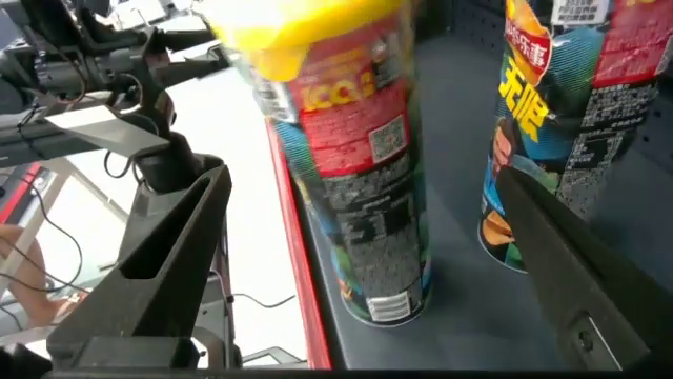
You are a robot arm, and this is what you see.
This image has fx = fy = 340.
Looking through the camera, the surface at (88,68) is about 40.4 cm away.
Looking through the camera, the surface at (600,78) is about 13.2 cm away.
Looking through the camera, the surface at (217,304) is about 43.6 cm away.
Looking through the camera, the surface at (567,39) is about 12.8 cm away.
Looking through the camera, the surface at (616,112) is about 14.2 cm away.
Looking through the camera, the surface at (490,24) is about 43.0 cm away.
